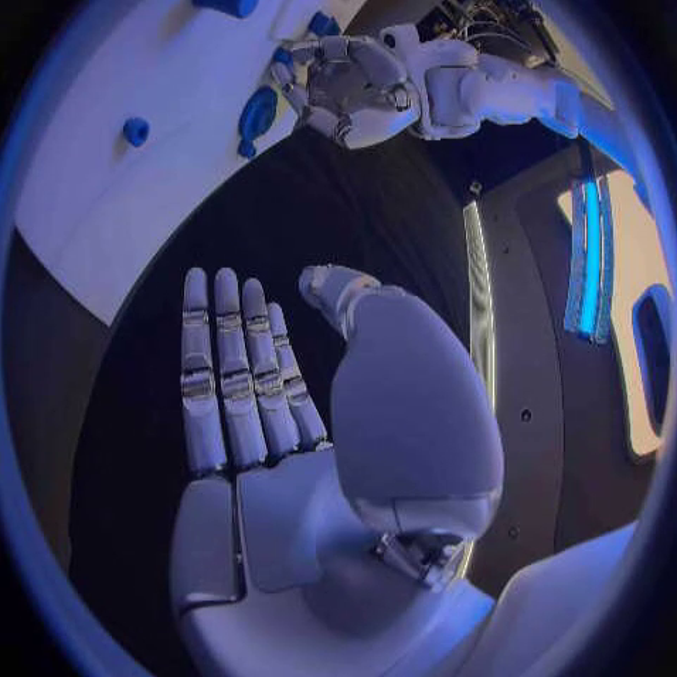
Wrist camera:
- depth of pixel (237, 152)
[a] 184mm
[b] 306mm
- [a]
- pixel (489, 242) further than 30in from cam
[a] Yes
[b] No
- [a]
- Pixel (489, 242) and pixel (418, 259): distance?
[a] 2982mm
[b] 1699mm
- [b]
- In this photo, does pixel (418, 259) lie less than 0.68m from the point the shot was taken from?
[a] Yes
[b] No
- [b]
